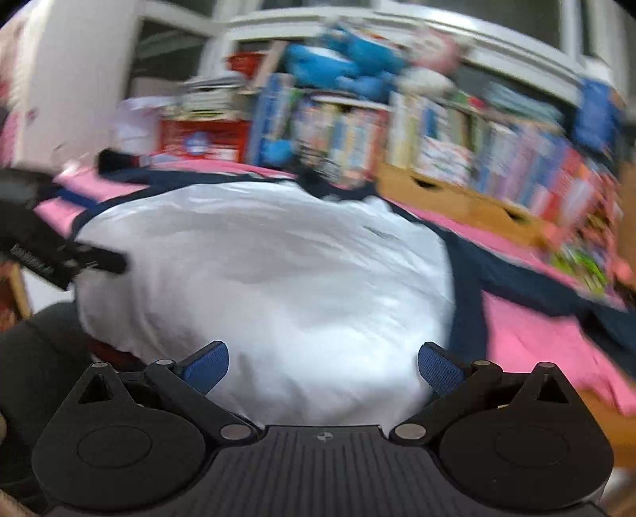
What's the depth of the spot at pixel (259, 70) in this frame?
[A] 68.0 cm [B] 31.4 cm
A
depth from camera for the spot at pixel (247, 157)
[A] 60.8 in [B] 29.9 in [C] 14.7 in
B
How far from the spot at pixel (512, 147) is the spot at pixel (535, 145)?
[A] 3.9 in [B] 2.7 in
B
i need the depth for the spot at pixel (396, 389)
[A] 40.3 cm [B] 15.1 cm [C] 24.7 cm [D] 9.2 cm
B
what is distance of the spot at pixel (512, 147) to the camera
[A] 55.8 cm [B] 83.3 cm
A
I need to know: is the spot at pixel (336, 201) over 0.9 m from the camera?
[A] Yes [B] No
B
